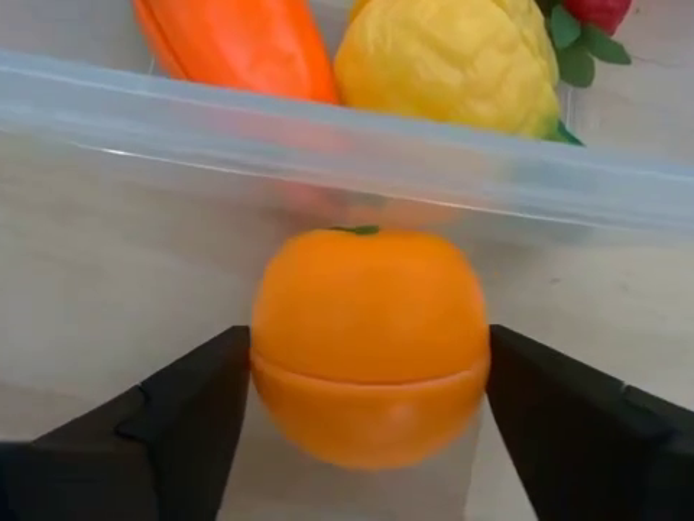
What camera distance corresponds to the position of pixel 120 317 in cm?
12.8

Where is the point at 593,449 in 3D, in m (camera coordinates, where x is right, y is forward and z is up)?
(0.037, 0.070, -0.028)

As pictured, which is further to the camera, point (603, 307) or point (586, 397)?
point (603, 307)

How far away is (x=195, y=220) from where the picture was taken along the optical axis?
0.438ft

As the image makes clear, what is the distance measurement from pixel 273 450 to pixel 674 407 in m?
0.095

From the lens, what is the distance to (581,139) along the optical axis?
14.7 centimetres

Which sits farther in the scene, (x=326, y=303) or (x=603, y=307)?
(x=603, y=307)

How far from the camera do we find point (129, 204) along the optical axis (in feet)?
0.434

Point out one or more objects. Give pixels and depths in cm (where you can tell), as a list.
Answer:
- toy orange (369, 340): 8.6 cm
- orange carrot (239, 44): 10.2 cm
- red strawberry (600, 15)

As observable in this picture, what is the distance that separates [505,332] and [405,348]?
2.8 cm

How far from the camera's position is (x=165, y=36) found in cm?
10.6

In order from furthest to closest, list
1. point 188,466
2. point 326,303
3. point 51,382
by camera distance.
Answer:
point 51,382, point 326,303, point 188,466

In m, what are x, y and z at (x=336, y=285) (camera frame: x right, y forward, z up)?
(-0.002, 0.090, -0.005)

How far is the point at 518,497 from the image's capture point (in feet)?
0.432

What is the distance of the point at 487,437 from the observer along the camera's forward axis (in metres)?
0.133

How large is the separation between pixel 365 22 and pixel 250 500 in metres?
0.124

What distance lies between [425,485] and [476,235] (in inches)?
2.87

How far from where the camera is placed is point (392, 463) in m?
0.093
